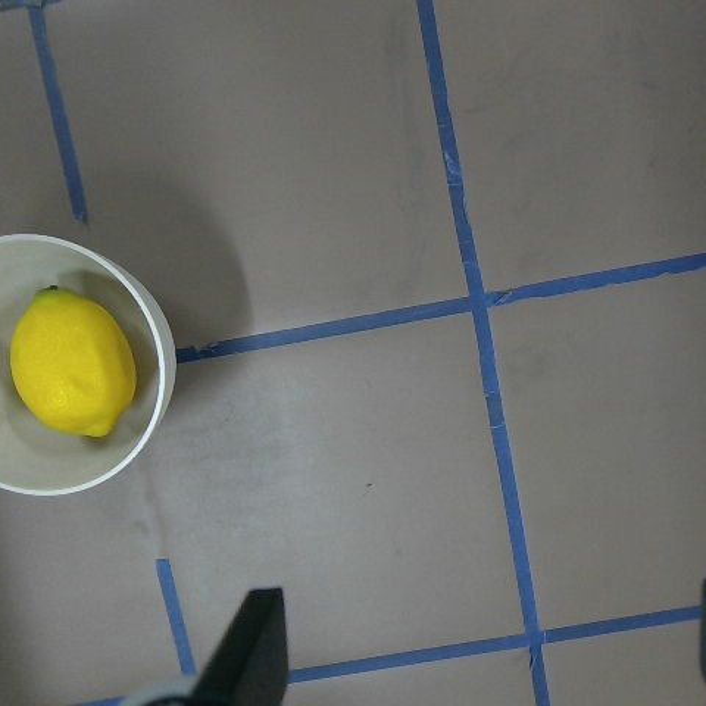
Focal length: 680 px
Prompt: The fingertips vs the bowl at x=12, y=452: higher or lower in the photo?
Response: Lower.

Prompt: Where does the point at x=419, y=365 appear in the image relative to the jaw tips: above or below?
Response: Above.

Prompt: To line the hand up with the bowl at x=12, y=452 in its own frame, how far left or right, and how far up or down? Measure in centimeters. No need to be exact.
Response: 27 centimeters left / 3 centimeters down.

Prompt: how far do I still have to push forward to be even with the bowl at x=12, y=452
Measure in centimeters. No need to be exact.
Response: 25 centimeters.

